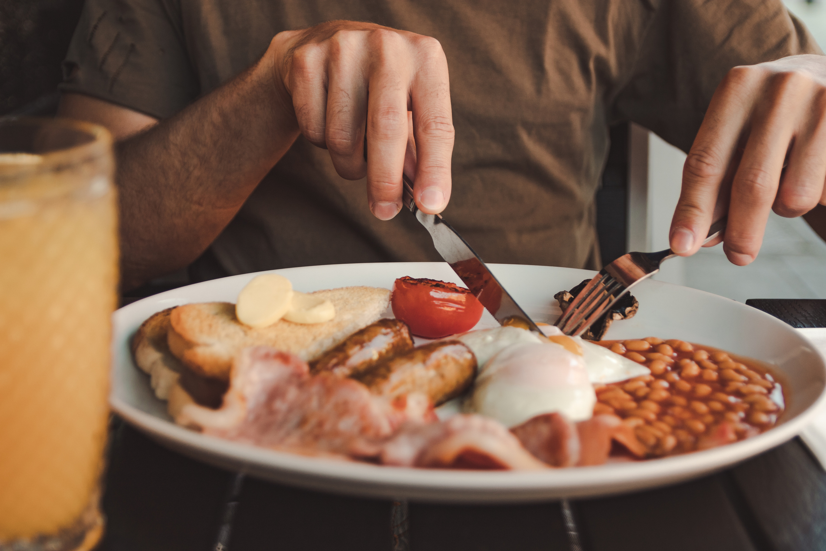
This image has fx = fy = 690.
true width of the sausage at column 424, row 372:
2.4 cm
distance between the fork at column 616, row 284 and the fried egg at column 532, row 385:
10.6 cm
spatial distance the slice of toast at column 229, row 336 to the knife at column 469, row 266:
12.6 cm
